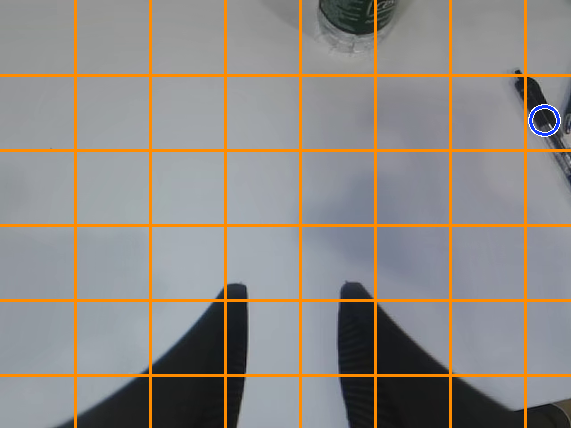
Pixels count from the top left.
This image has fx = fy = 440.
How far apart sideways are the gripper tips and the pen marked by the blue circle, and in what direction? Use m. 0.200 meters to the right
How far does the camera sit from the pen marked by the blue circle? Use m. ~0.349 meters
